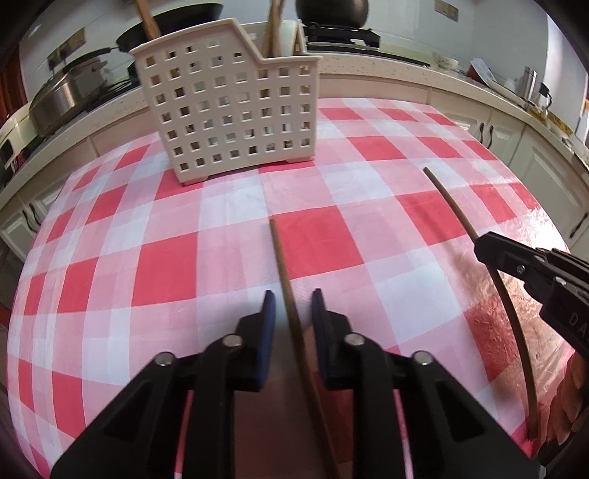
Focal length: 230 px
Estimate how far from the lens the surface at (473, 270) is. Use a full sentence.
Answer: The camera sees the surface at (473, 270) at a depth of 13.7 centimetres.
Say which is nearer to the lens: the white utensil caddy at (228, 107) or the surface at (243, 434). Use a full sentence.
Answer: Of the surface at (243, 434) and the white utensil caddy at (228, 107), the one nearer the lens is the surface at (243, 434).
I'm trying to figure out if the checked bench at (166, 265) or the surface at (330, 147) is closer to the camera. Which? Use a full sentence.
Answer: The checked bench at (166, 265) and the surface at (330, 147) differ in depth, and the closer of them is the checked bench at (166, 265).
Need the farther of the surface at (446, 336) and the surface at (113, 236) from the camera. Use a full sentence.
Answer: For the surface at (446, 336) versus the surface at (113, 236), the deeper object is the surface at (113, 236).
Between the surface at (113, 236) and the surface at (264, 83), how far is it? Use a full sentence.
Answer: In the real scene, the surface at (264, 83) and the surface at (113, 236) are separated by 19.6 centimetres, point to point.
How much distance lies between the white utensil caddy at (228, 107) and the checked bench at (166, 265), point to point? Use a full sentence.
Answer: The actual distance between the white utensil caddy at (228, 107) and the checked bench at (166, 265) is close to 13.5 centimetres.
I want to know how far the surface at (369, 293) is from the camera. Use a full sentence.
Answer: Along the camera's viewing axis, the surface at (369, 293) is 13.3 centimetres out.
Find the depth of the surface at (264, 83). Use a full sentence.
Answer: The surface at (264, 83) sits 14.8 centimetres from the camera.
